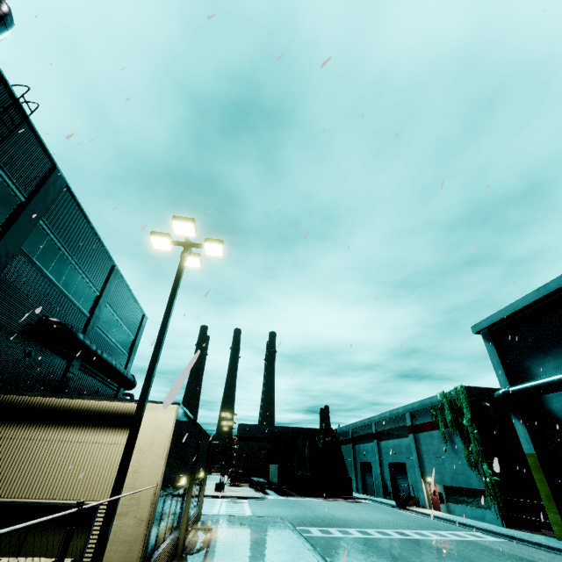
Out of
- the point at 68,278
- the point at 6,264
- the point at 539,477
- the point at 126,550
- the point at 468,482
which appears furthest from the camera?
the point at 468,482

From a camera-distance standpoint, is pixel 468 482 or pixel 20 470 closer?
pixel 20 470

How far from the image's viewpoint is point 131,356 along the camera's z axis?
2456 centimetres

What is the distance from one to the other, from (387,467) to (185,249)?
46.2 meters

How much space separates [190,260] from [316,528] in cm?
2216

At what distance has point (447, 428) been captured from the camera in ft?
98.9

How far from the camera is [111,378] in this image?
68.2ft

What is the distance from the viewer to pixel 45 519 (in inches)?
117

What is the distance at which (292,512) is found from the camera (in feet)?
88.5

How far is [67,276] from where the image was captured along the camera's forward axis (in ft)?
50.8

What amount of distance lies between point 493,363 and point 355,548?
19267 mm

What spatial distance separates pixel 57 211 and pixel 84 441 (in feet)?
37.7

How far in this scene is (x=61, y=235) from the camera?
14.5m

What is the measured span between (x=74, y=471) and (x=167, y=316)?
4761 mm

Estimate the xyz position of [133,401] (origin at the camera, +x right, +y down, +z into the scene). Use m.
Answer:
(-4.47, 3.65, 8.48)

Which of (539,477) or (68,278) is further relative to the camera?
(539,477)

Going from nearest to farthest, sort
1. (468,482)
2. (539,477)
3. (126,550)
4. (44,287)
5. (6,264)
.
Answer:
(126,550) < (6,264) < (44,287) < (539,477) < (468,482)

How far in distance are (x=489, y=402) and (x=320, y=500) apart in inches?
1004

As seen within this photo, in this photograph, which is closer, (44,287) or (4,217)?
(4,217)

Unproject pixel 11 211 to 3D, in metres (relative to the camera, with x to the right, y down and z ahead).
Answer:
(-11.09, -2.88, 11.58)

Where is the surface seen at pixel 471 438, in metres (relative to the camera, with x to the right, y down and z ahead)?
(18.00, 14.93, 26.61)

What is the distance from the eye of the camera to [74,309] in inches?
639

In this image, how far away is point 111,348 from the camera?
21.3 m
